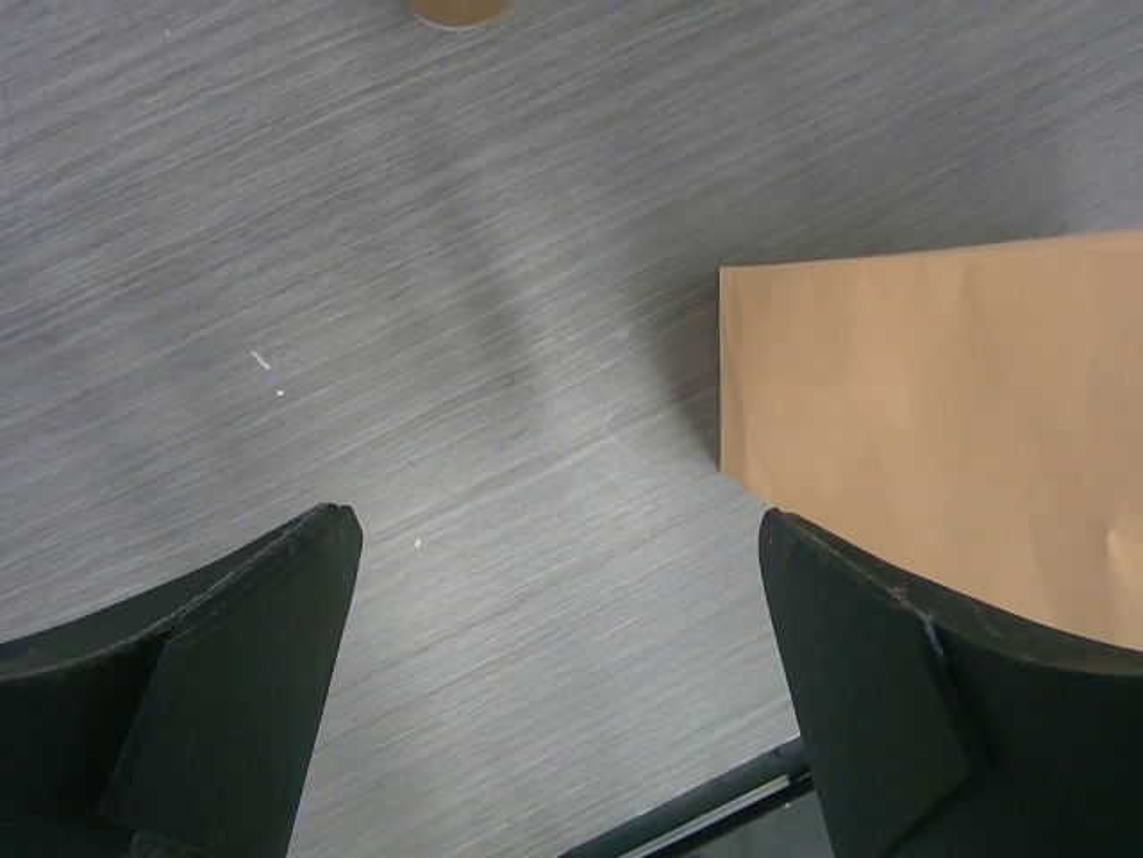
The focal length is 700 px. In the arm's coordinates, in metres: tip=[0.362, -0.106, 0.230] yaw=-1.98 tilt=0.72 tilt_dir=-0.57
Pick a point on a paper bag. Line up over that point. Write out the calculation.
Paper bag: pixel (938, 406)
Going straight down, the gripper lands at: (502, 399)
Offset right in the picture ≈ 0.113 m
Offset up in the picture ≈ 0.018 m
Picture right, in the arm's axes = (cos(yaw), sin(yaw)) = (cos(-1.98), sin(-1.98)) = (-0.398, -0.917)
Picture up, in the arm's axes = (-sin(yaw), cos(yaw)) = (0.917, -0.398)
Move = offset right × picture right + offset up × picture up = 0.113 × (-0.398, -0.917) + 0.018 × (0.917, -0.398) = (-0.028, -0.111) m
New position = tip + move = (0.362, -0.106) + (-0.028, -0.111) = (0.334, -0.217) m
Distance to move = √((-0.028)² + (-0.111)²) = 0.114 m
Already lined up (within 0.02 m)? 0.114 ≥ 0.02, so no
